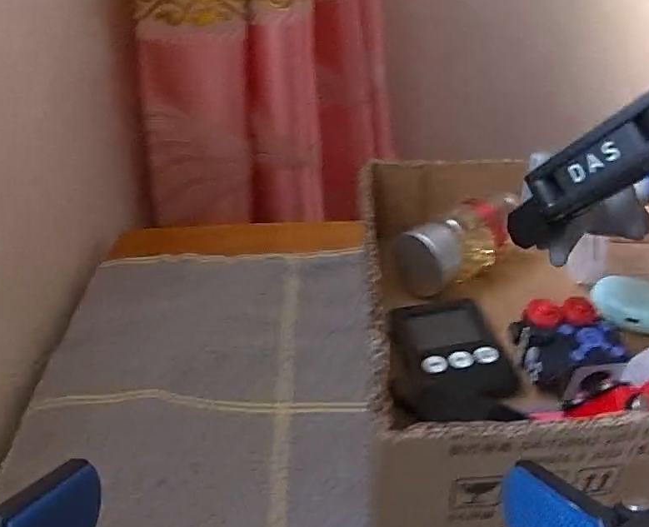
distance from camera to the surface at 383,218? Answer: 16.7 in
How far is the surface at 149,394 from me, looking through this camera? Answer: 12.6 in
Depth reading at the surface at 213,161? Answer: 21.8 in
